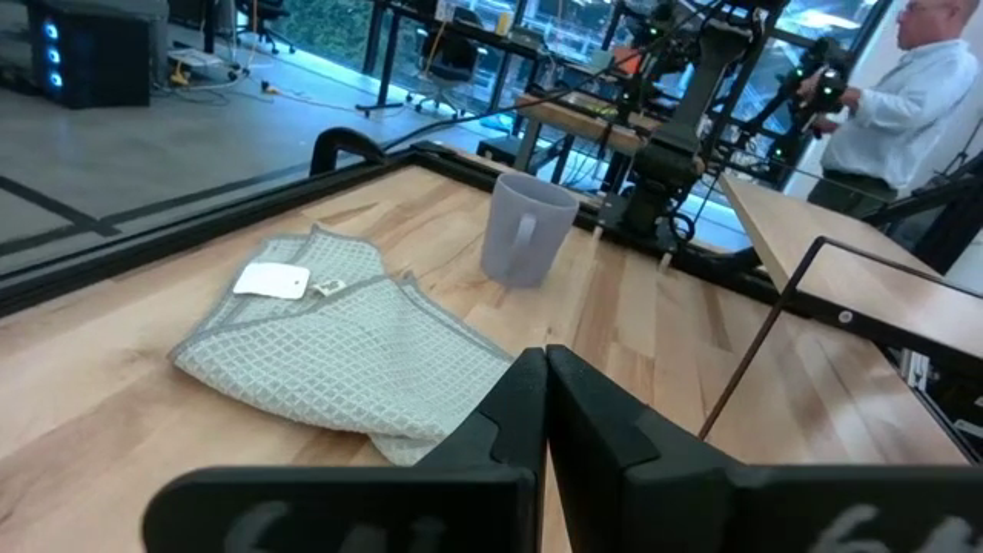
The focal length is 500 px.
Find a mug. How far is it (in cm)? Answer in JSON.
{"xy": [533, 208], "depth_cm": 47.5}
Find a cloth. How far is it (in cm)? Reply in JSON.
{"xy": [357, 361], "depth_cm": 31.3}
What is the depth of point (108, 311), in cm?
32.3
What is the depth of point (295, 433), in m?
0.283
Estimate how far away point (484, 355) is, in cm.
39.5
